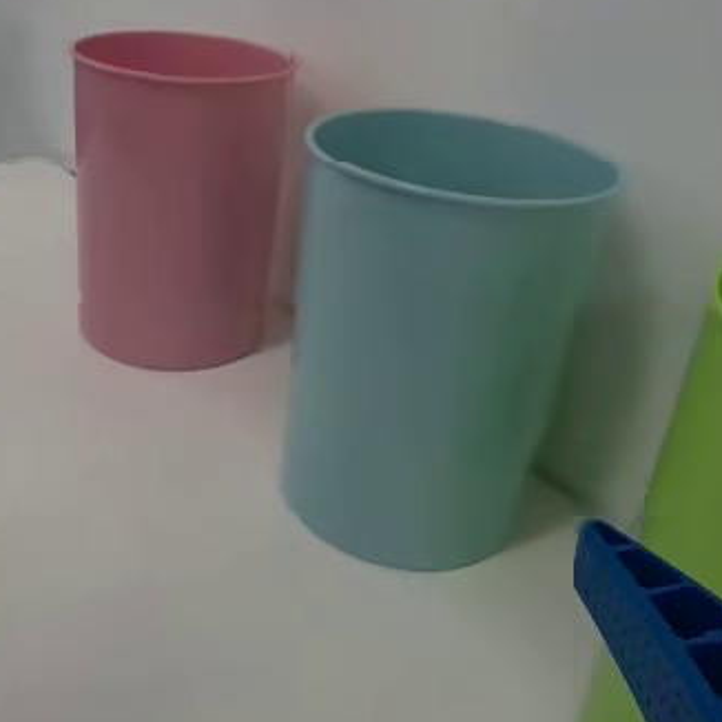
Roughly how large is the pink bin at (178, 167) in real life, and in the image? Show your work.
True size ≈ 26.2 cm
Edge pixels: (183, 34), (183, 368)
Size in the image = 368 - 34 = 334 px
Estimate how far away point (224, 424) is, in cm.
61.0
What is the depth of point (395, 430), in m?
0.452
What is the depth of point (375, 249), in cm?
41.8
